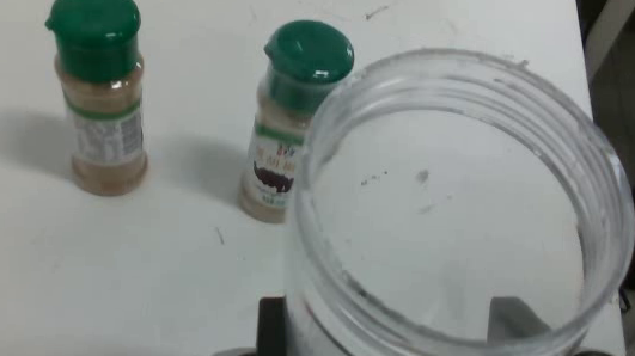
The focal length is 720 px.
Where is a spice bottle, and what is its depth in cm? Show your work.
Location: (92, 20)
Edges: (64, 93), (140, 87)
Size in the image = √((140 − 64)² + (93 − 87)²) = 76 px
Physical size ≈ 3.3 cm
Depth = focal length × physical size / size in the image = 720 × 3.3 / 76 = 31.3 cm
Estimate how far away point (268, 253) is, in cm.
36.4
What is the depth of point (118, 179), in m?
0.36
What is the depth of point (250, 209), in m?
0.37
